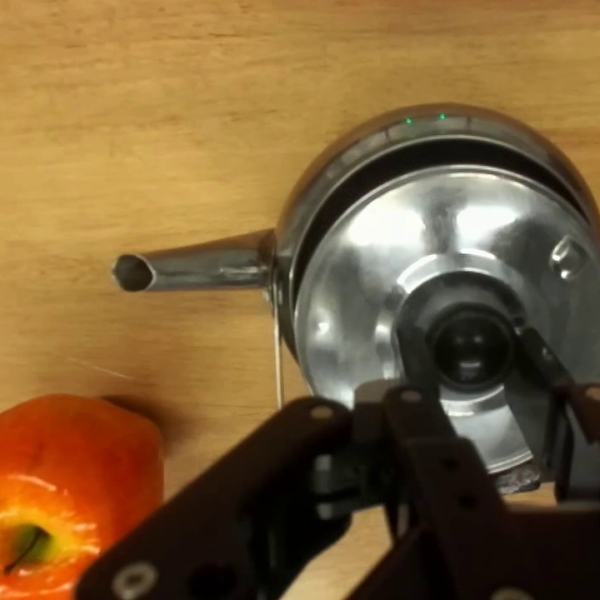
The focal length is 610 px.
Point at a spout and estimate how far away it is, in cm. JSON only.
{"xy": [210, 264], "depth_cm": 19.2}
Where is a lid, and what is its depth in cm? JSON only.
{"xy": [447, 229], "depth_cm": 16.7}
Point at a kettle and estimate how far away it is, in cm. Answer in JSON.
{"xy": [431, 124], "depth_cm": 17.2}
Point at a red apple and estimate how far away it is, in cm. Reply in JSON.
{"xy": [52, 492], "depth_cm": 20.0}
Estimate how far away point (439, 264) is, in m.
0.17
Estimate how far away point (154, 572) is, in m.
0.08
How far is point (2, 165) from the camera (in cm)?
24.5
